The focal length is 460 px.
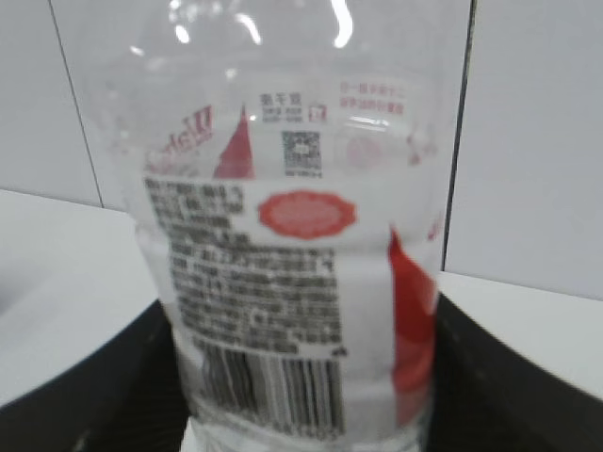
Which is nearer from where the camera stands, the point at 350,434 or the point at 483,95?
the point at 350,434

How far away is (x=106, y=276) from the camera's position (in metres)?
0.416

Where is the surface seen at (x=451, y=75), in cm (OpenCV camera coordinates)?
(10.6, -9.6, 33.4)

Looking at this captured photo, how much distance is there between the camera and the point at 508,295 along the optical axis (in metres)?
0.394

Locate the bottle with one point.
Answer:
[301, 235]

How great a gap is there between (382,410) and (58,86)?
1.615 ft

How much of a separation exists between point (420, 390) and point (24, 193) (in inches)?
23.55

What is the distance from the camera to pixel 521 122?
334 mm

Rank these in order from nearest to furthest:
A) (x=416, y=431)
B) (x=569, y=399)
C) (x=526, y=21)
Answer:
(x=569, y=399)
(x=416, y=431)
(x=526, y=21)

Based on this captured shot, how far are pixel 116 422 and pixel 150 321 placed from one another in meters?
0.029

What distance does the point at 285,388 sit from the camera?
0.256 feet

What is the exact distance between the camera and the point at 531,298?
0.392 meters

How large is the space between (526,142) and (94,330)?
0.350m

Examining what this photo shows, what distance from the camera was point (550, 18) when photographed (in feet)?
0.981

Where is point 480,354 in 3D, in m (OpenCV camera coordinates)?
(0.031, 0.025, 0.080)

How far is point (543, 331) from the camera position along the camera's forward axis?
0.357m

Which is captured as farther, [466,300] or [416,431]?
[466,300]

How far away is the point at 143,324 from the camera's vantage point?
3.65 inches
